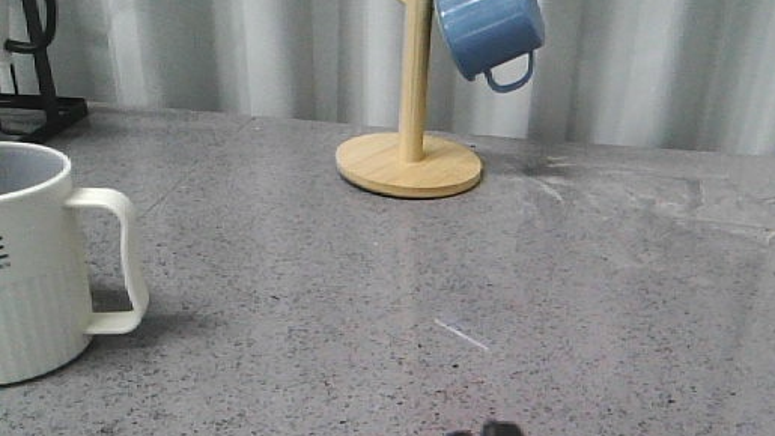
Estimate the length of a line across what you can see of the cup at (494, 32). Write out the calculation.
Actual span ≈ 7.6 cm
Opposite edges: (450, 50), (540, 14)
Span in pixels = √((540 - 450)² + (50 - 14)²) = 97 px
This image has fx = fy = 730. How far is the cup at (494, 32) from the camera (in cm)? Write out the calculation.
Depth = focal length × actual span / span in pixels = 730 × 7.6 / 97 = 57.2 cm
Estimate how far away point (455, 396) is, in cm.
36.3
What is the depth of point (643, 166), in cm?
70.1
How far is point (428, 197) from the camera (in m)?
0.589
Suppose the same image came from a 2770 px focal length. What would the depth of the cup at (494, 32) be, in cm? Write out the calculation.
Depth = focal length × actual span / span in pixels = 2770 × 7.6 / 97 = 217.0 cm
